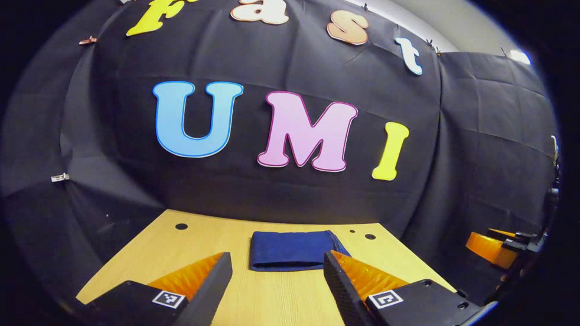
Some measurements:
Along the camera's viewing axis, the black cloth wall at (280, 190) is 77.4 centimetres out.
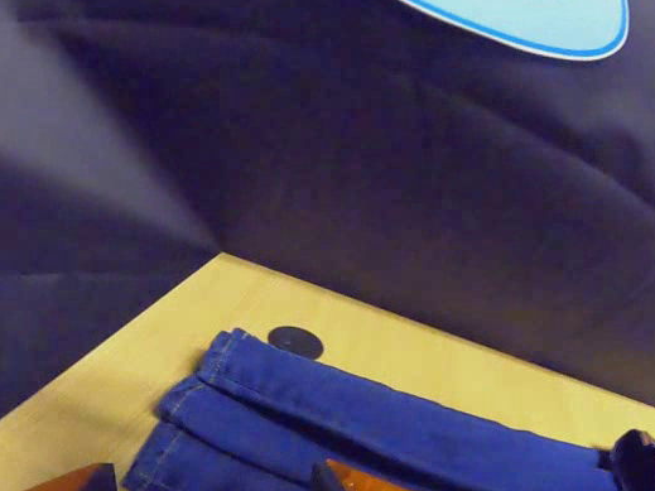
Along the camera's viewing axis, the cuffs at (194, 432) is 23.2 centimetres out.
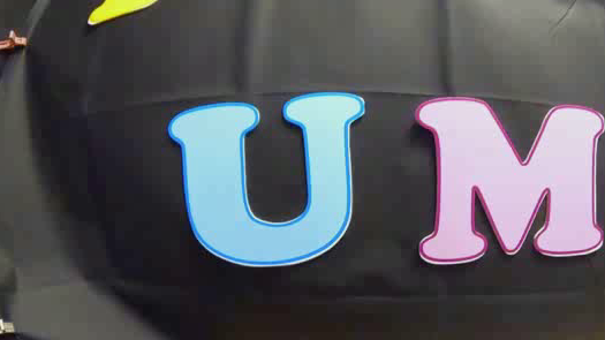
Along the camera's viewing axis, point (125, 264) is 63.2 centimetres out.
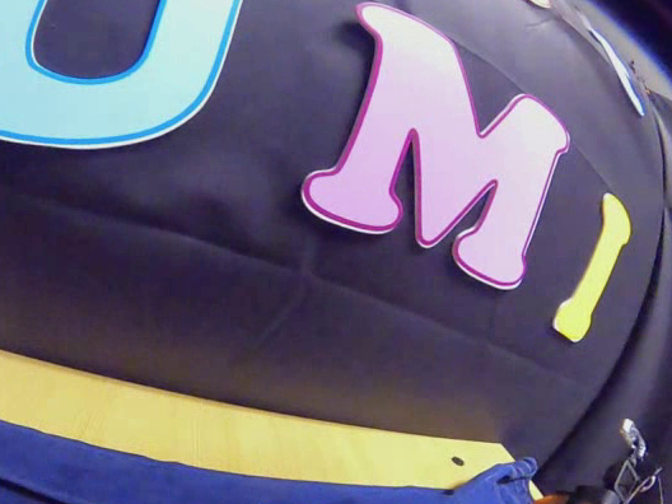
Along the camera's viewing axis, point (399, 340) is 53.1 centimetres out.
